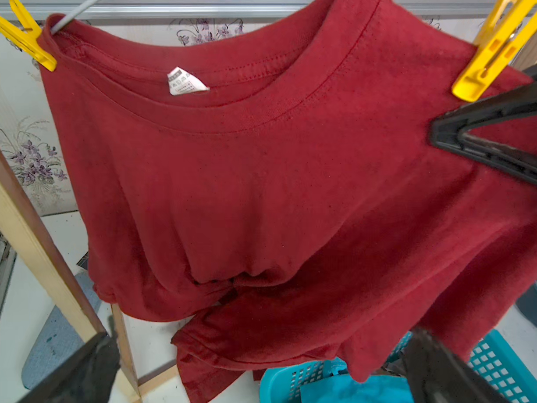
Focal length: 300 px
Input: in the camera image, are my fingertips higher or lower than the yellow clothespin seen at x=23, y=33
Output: lower
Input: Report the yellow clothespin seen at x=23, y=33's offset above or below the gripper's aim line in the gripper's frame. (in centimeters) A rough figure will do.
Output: 8 cm up
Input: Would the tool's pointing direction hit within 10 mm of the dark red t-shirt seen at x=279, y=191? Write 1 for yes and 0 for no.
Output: 0
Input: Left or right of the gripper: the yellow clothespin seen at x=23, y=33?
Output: left
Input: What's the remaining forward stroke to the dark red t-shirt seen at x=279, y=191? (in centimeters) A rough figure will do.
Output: roughly 14 cm
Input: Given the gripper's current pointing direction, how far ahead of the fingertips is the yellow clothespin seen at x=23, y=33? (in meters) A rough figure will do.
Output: roughly 0.12 m
